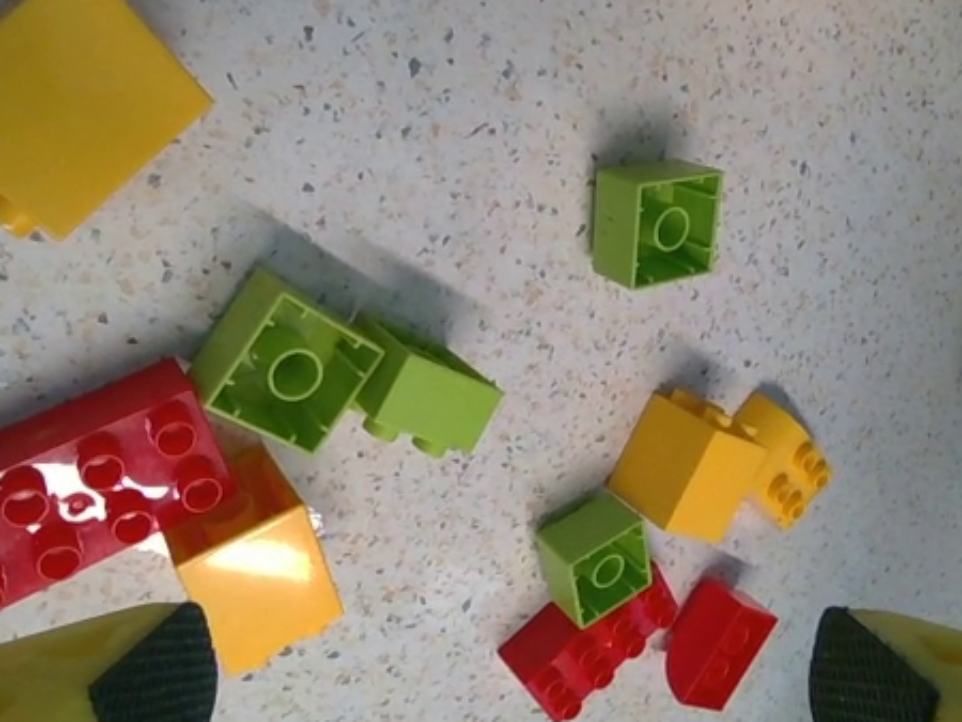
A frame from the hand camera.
Q1. Going 70mm along the direction the fingers point: short of the green lego near (x=655, y=206) still?
A1. yes

Q2. Teleop check — nudging the hand 100mm forward, would it still be short of the small red plastic brick near (x=18, y=509)?
A2. no

Q3. How far does the camera sit from the green brick near (x=593, y=541)? Reply in plain English.
A3. From the viewpoint of this photo, the green brick near (x=593, y=541) is 272mm away.

